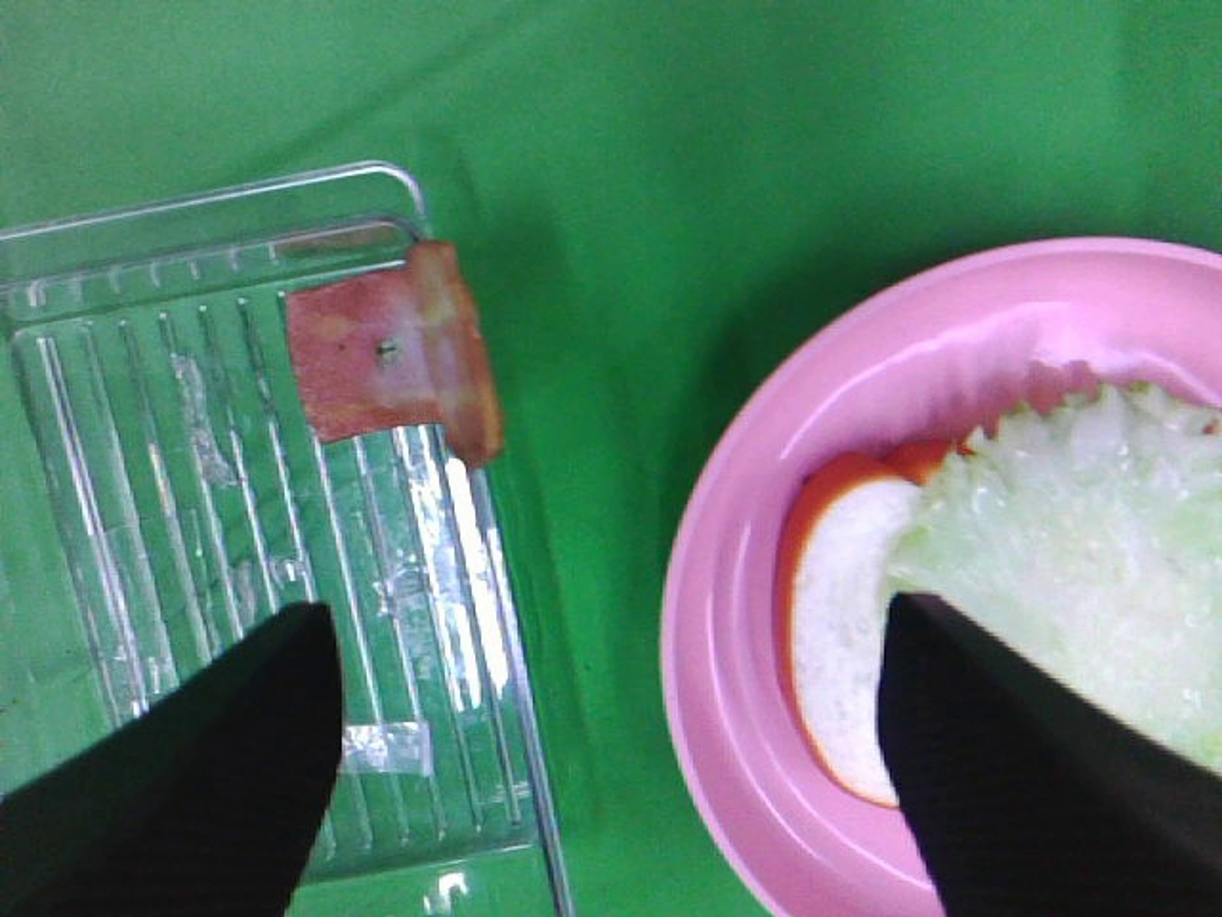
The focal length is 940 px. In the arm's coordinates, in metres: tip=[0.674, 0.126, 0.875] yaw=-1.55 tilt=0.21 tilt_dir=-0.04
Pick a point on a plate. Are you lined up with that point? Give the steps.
Plate: pixel (995, 329)
Where the gripper would land: (590, 448)
Error right in the image ≈ 0.105 m
Error up in the image ≈ 0.037 m
Image right, in the arm's axes = (cos(yaw), sin(yaw)) = (cos(-1.55), sin(-1.55)) = (0.021, -1.000)
Image up, in the arm's axes = (-sin(yaw), cos(yaw)) = (1.000, 0.021)
Move = error right × image right + error up × image up = 0.105 × (0.021, -1.000) + 0.037 × (1.000, 0.021) = (0.039, -0.104) m
New position = tip + move = (0.674, 0.126) + (0.039, -0.104) = (0.713, 0.022) m
Length of the move = √(0.039² + (-0.104)²) = 0.111 m
Lined up (within 0.02 m)? 0.111 ≥ 0.02, so no
